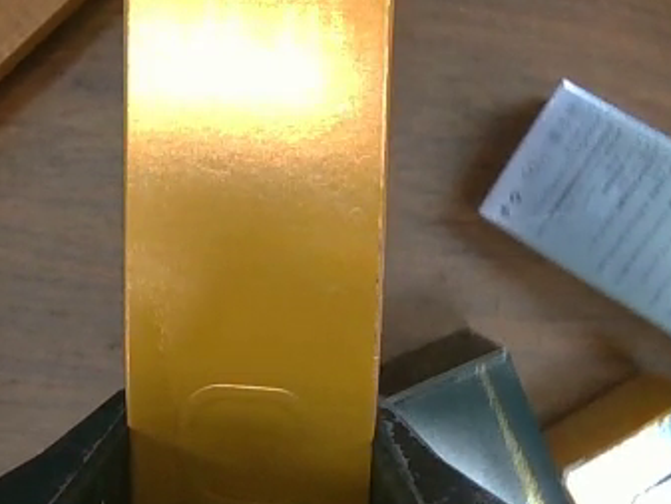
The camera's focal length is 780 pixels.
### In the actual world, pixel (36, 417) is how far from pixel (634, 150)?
Roughly 0.203m.

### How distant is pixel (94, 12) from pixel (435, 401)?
Roughly 0.164m.

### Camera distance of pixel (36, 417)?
Roughly 0.254m.

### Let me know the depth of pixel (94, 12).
Roughly 0.253m.

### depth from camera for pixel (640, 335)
Roughly 0.265m.

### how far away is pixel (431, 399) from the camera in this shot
Roughly 0.213m.

